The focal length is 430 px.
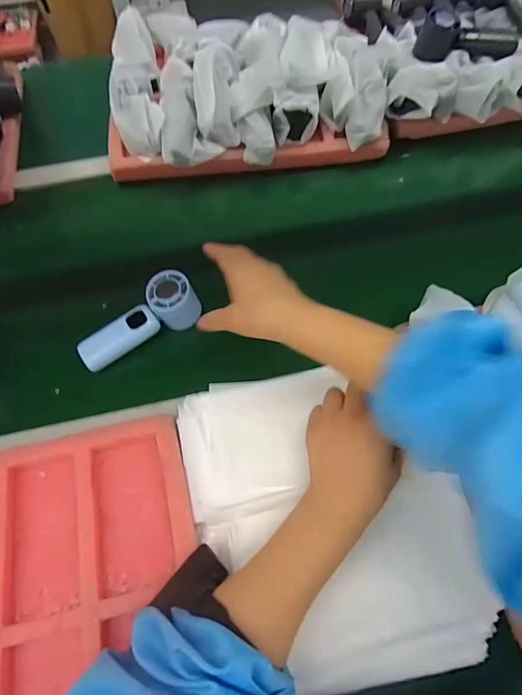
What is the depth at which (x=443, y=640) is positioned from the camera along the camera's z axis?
366 millimetres

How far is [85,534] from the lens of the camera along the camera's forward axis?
38.8 centimetres

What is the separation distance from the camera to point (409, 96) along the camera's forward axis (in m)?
0.649

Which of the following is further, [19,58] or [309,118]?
[19,58]

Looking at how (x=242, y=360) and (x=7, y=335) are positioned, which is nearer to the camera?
(x=242, y=360)

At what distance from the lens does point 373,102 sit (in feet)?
2.165

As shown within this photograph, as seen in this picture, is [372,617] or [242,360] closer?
[372,617]

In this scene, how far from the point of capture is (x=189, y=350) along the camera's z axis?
55.6 cm

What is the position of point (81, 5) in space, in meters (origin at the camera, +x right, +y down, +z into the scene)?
(-0.892, -1.692, 2.117)

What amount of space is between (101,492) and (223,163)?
1.659 ft

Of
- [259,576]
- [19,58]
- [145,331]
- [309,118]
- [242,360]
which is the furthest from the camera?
[19,58]

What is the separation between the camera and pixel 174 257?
861 millimetres

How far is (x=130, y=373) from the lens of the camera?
1.750ft

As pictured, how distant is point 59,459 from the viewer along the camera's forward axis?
0.424 m

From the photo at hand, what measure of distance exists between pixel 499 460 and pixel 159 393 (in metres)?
0.413

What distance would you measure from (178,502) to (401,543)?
21.5 cm

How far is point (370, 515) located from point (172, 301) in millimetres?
311

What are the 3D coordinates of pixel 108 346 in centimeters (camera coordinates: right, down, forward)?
(-18.0, -0.1, 49.8)

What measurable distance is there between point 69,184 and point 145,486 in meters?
0.544

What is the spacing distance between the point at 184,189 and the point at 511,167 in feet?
1.874

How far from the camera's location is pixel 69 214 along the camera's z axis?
75.0 cm

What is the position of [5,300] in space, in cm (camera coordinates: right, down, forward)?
(-51.5, -9.5, 84.7)

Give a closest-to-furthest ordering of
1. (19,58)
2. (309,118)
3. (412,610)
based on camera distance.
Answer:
1. (412,610)
2. (309,118)
3. (19,58)
